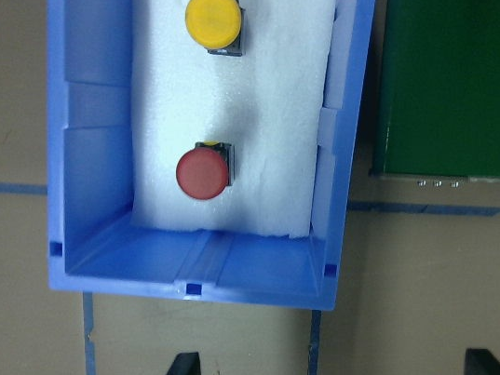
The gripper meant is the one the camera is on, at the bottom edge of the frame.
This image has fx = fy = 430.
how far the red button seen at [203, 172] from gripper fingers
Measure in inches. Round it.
8 inches
